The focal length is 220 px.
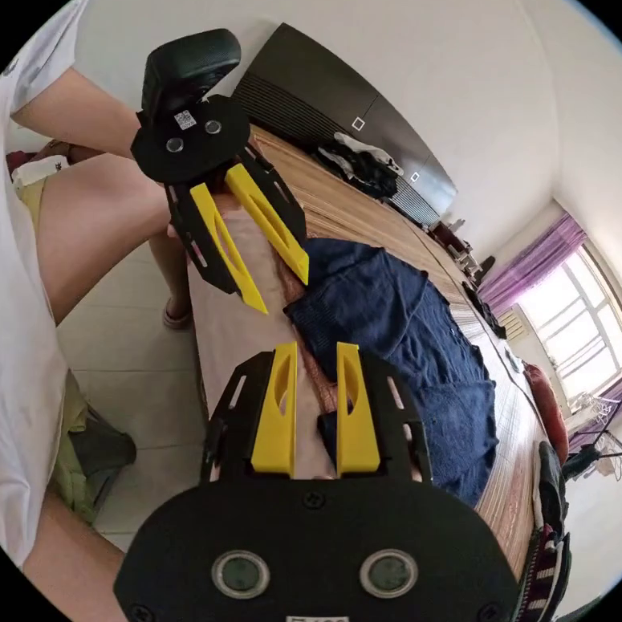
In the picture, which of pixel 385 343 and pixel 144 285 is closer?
pixel 385 343

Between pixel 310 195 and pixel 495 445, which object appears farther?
pixel 310 195

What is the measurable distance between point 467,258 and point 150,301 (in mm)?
3943

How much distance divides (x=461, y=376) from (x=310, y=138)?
6.248ft

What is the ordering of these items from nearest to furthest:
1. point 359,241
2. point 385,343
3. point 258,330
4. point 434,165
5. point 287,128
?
point 258,330
point 385,343
point 359,241
point 287,128
point 434,165

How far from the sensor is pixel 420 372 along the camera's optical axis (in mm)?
462

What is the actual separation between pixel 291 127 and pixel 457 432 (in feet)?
6.602

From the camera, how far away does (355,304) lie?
46.9 cm

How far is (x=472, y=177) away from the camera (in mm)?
2424

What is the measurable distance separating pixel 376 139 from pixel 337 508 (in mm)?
2407

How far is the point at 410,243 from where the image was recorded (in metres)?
1.303

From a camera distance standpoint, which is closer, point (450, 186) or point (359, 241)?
point (359, 241)

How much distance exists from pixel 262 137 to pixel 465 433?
4.772 feet

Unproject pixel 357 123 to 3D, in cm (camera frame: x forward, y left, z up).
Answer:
(153.0, -38.6, 161.5)

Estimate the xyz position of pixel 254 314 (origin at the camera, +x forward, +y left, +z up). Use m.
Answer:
(0.364, 0.092, -0.005)

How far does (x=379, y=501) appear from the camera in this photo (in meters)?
0.042

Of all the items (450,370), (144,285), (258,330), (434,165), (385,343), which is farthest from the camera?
(434,165)

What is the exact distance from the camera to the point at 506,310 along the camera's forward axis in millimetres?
4280

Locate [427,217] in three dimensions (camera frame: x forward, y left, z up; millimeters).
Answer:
(2802, -1639, 1332)

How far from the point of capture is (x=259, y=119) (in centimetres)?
127.4

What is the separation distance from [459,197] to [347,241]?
3283 millimetres

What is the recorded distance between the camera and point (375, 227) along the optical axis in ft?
3.375

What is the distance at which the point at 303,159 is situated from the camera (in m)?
1.134
